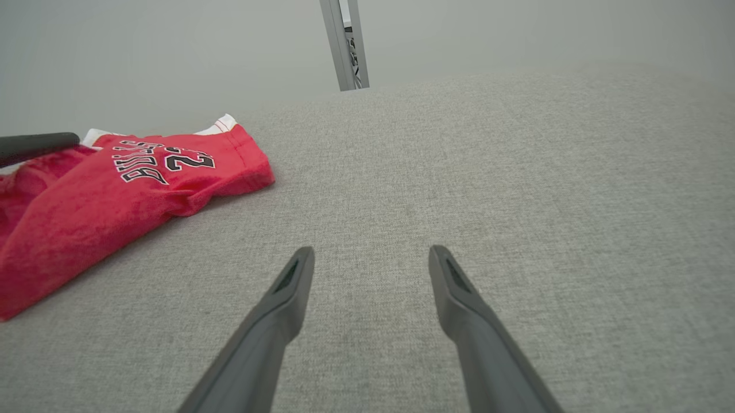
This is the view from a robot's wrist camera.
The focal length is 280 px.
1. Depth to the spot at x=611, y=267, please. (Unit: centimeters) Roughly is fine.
around 13 centimeters
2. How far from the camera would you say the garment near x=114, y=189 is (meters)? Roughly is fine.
around 0.17 meters
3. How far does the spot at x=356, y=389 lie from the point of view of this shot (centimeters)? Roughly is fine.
around 11 centimeters
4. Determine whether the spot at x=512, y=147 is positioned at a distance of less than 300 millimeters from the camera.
yes
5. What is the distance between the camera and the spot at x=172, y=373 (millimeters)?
around 121 millimeters
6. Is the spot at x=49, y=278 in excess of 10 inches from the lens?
no
